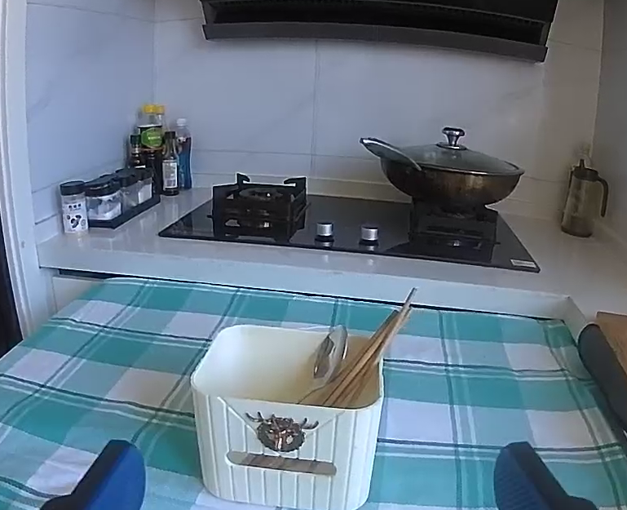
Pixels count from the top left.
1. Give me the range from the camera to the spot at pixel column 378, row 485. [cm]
45.0
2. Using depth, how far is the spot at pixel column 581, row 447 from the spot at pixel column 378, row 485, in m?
0.251
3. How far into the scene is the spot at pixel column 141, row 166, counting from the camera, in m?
1.201
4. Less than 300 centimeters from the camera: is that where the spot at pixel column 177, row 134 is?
Yes.
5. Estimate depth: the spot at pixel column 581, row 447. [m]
0.489
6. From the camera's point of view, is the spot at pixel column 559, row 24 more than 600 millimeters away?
Yes.
